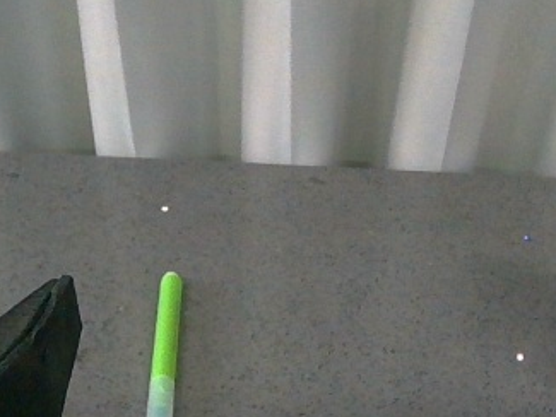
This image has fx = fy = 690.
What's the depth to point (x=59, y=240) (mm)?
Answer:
563 millimeters from the camera.
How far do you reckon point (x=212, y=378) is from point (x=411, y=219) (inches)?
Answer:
About 9.6 inches apart.
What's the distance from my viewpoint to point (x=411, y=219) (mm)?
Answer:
Somewhere near 602 millimeters.
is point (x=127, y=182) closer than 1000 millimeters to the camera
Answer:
Yes.
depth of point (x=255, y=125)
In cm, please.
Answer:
About 65.9 centimeters from the camera.
